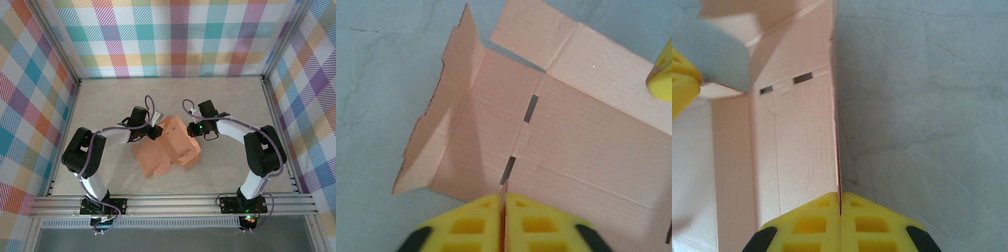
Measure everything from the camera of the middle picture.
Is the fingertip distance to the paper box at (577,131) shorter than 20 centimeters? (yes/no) yes
